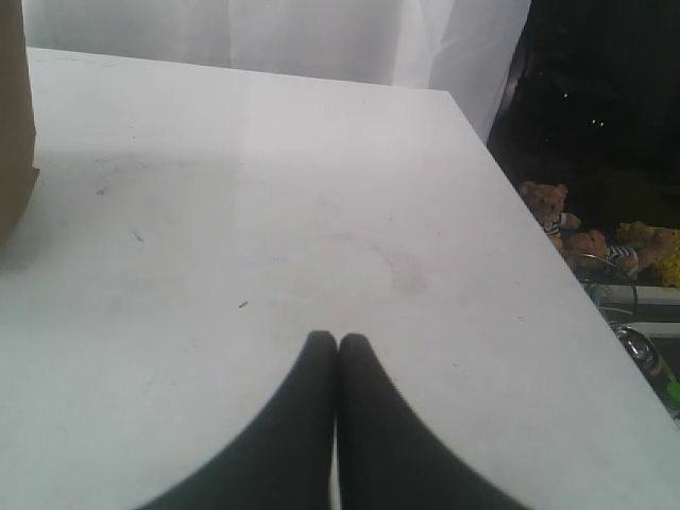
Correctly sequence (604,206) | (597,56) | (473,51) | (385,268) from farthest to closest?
(597,56) > (604,206) > (473,51) > (385,268)

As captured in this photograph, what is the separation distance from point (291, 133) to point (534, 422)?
0.378 meters

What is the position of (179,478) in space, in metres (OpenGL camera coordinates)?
(-0.076, -0.116, -0.250)

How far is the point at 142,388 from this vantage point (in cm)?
28.6

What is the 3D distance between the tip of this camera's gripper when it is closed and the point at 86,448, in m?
0.196

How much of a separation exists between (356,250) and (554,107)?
250.8cm

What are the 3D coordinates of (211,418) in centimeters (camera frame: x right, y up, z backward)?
(-6.7, -9.8, -27.8)

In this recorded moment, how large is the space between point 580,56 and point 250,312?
8.895ft

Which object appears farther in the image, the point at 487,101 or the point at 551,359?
the point at 487,101

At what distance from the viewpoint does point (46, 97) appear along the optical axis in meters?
0.556

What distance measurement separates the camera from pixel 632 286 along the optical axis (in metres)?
1.515

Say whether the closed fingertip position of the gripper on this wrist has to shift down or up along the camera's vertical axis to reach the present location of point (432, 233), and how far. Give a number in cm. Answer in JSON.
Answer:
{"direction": "up", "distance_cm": 3.2}

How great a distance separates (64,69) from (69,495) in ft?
1.751

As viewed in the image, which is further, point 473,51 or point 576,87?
point 576,87

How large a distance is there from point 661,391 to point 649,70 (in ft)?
5.712

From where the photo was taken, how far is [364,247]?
1.370 feet

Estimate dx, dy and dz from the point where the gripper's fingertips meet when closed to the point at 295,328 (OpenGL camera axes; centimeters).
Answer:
(-2.7, -3.0, -21.6)

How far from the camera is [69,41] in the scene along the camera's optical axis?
2.393 ft

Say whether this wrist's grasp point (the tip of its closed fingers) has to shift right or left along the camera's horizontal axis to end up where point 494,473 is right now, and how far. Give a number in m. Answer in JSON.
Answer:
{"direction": "right", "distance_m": 0.081}

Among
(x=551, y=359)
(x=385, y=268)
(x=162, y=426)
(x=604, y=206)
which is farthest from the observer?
(x=604, y=206)

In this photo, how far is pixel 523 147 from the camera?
7.155ft

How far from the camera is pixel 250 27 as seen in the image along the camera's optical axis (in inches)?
29.53

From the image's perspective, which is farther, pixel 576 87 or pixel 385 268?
pixel 576 87

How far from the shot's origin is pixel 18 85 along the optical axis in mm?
358

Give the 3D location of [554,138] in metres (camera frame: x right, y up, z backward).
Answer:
(0.940, 0.413, -2.310)

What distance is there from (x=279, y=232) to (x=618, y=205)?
70.47 inches

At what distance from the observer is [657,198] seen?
198.3 centimetres
